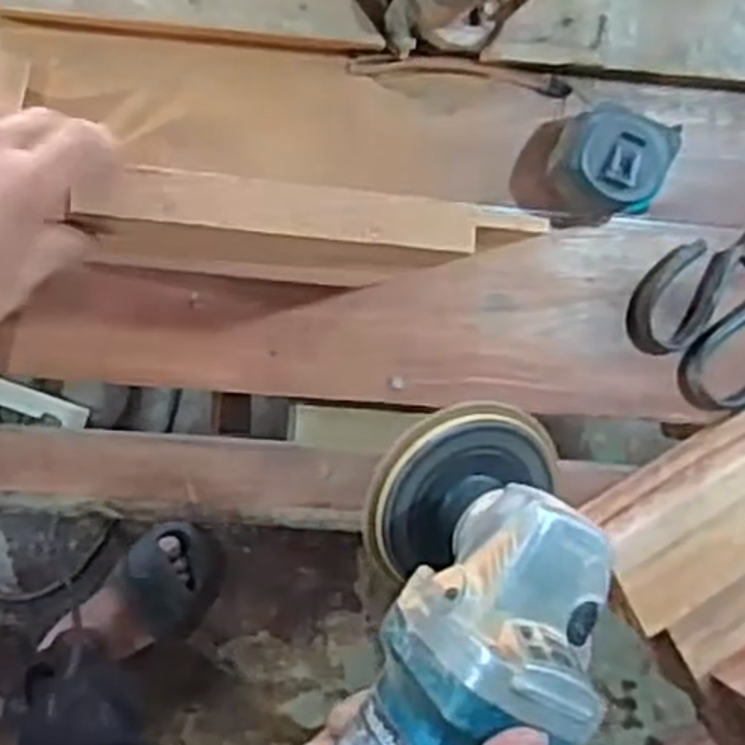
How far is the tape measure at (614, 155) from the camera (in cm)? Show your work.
Edges: (547, 159), (676, 159)
True size ≈ 8.0 cm
Size in the image = 676 − 547 = 129 px
Focal length ≈ 1010 px
Distance = focal length × true size / size in the image = 1010 × 8.0 / 129 = 62.6 cm
